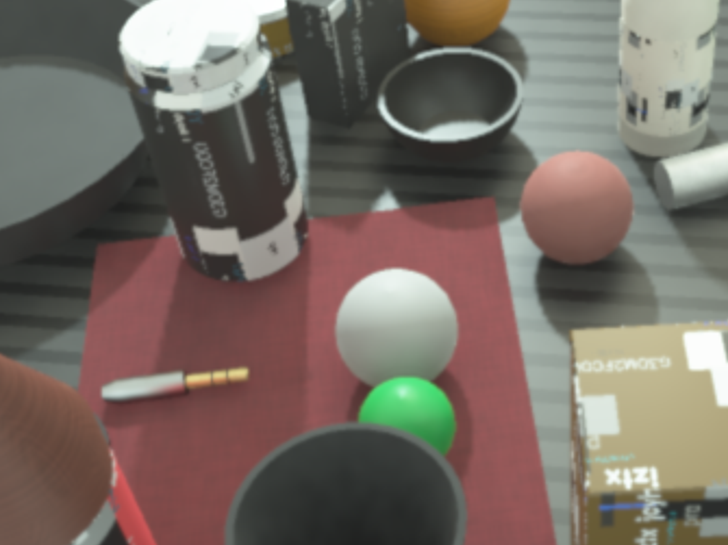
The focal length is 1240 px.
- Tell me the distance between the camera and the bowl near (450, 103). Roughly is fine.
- Approximately 72 cm
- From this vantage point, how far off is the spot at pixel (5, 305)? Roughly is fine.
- Approximately 66 cm
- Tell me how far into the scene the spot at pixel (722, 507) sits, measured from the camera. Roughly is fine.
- Approximately 37 cm
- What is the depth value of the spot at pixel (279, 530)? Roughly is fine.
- Approximately 47 cm
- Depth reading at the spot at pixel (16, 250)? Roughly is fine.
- Approximately 67 cm
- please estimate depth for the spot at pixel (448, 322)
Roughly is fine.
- Approximately 56 cm
